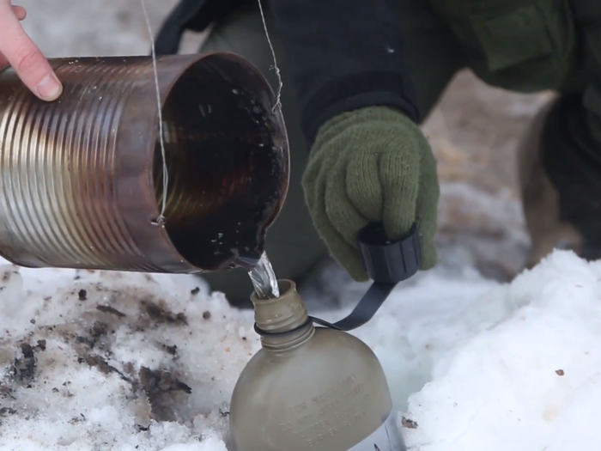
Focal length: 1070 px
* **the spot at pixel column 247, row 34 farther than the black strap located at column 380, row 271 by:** 221 mm
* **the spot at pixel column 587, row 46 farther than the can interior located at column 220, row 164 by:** 199 mm
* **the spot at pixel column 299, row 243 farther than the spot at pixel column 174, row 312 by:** 200 mm
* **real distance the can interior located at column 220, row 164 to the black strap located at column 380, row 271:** 137 mm
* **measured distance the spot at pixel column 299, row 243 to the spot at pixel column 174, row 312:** 227 mm
